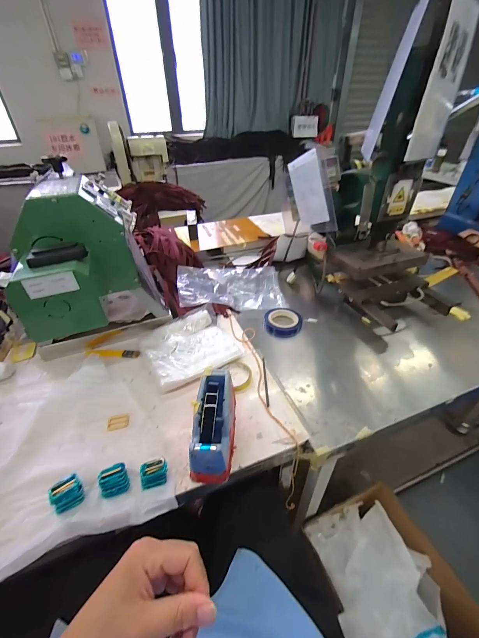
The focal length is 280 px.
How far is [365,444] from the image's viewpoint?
44.44 inches

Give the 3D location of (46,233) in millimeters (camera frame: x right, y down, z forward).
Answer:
(-436, -192, 642)

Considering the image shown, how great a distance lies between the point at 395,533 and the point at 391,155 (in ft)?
3.371

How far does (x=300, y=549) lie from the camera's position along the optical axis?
71.6 cm

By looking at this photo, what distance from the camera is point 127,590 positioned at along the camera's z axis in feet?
0.855

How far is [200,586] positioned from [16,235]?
710 mm

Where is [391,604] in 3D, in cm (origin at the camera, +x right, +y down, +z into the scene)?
(37.2, 69.7, 69.2)

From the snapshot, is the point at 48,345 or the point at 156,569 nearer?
the point at 156,569

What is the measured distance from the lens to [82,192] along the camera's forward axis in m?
0.654

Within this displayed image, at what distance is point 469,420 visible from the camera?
1.202 m

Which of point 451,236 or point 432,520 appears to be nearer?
point 432,520

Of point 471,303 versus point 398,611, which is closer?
point 398,611

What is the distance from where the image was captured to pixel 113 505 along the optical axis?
492 millimetres

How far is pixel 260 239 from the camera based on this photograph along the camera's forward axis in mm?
1295

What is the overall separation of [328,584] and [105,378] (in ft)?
2.446

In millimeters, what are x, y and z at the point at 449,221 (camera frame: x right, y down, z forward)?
(1018, -476, 1379)

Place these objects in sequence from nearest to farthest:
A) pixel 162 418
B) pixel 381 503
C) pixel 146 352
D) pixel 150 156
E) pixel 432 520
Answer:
pixel 162 418 < pixel 146 352 < pixel 381 503 < pixel 432 520 < pixel 150 156

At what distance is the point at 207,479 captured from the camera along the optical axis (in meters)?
0.522

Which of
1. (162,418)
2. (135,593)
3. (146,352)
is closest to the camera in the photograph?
(135,593)

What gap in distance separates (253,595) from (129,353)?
60.4 centimetres

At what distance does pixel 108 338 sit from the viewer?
33.48 inches

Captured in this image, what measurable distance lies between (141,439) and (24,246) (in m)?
0.493

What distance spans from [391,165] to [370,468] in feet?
3.443
